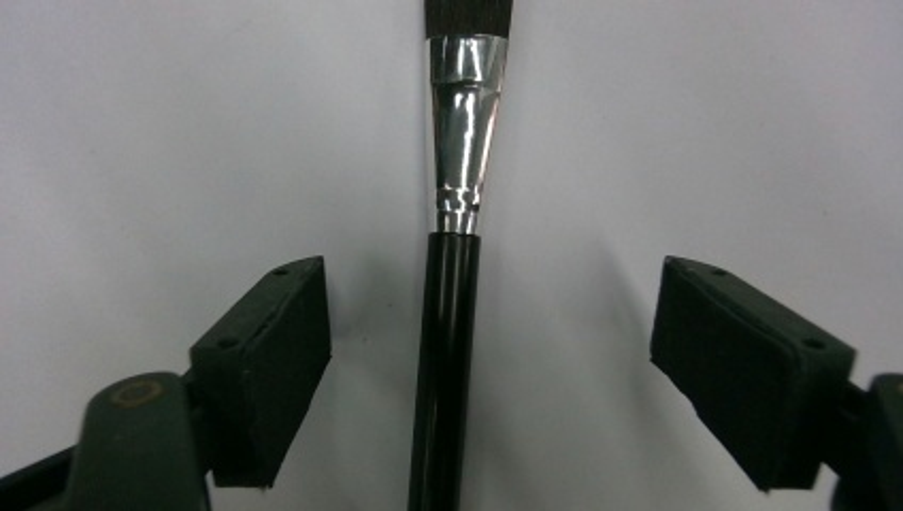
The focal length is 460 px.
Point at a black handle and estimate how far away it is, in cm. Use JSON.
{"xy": [452, 254], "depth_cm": 10.1}
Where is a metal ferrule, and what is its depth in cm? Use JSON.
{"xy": [465, 64], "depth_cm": 10.4}
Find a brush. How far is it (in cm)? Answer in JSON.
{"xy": [469, 24], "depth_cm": 10.4}
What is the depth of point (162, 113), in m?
0.105
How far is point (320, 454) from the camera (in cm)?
10.7
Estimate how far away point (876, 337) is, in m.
0.122
